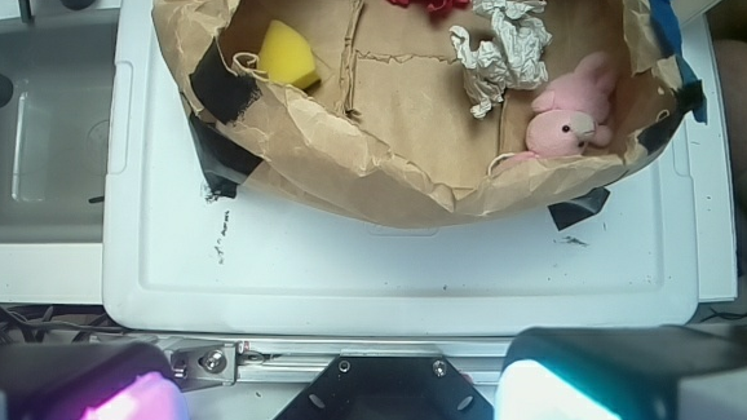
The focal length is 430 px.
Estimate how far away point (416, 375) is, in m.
0.270
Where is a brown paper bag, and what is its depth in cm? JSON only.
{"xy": [362, 178], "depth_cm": 16.9}
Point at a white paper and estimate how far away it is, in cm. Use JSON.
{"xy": [505, 45], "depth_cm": 24.7}
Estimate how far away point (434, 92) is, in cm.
28.8
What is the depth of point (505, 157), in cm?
27.4
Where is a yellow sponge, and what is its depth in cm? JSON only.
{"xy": [288, 53], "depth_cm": 26.6}
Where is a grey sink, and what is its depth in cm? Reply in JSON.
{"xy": [12, 147], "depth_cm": 34.9}
